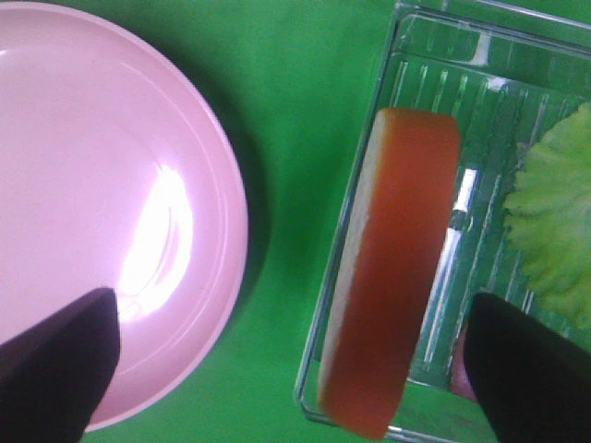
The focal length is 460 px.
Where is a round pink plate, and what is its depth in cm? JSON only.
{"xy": [122, 191], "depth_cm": 24.2}
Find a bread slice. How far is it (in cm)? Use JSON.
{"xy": [401, 209], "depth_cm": 11.9}
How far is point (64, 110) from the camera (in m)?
0.239
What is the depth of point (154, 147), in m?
0.234
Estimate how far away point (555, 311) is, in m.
0.222
